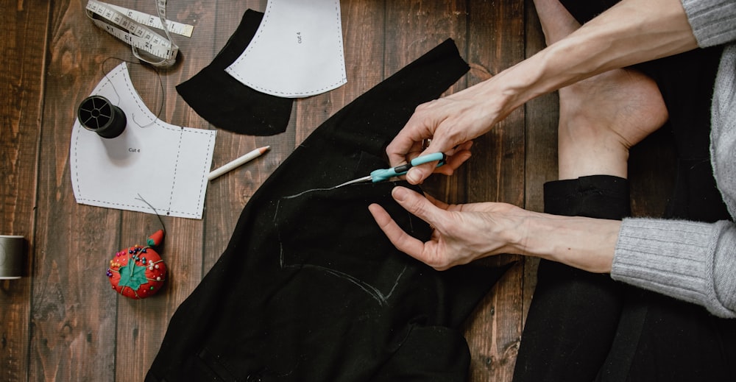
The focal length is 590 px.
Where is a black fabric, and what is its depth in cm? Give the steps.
Location: (234, 93)
Edges: (219, 52), (253, 135)
Apparent size = sqrt((253 - 219)**2 + (135 - 52)**2) = 90 px
Real size ~ 10.0 cm
Depth = focal length * real size / apparent size = 590 * 10.0 / 90 = 65.6 cm
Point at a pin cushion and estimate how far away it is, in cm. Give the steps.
Location: (138, 269)
Edges: (119, 293), (163, 230)
Apparent size = sqrt((163 - 119)**2 + (293 - 230)**2) = 77 px
Real size ~ 8.1 cm
Depth = focal length * real size / apparent size = 590 * 8.1 / 77 = 62.1 cm
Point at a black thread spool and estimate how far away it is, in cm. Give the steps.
Location: (101, 116)
Edges: (79, 104), (124, 129)
Apparent size = sqrt((124 - 79)**2 + (129 - 104)**2) = 51 px
Real size ~ 5.5 cm
Depth = focal length * real size / apparent size = 590 * 5.5 / 51 = 63.6 cm
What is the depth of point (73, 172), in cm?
66.5
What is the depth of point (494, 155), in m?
0.677
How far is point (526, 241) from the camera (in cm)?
58.1
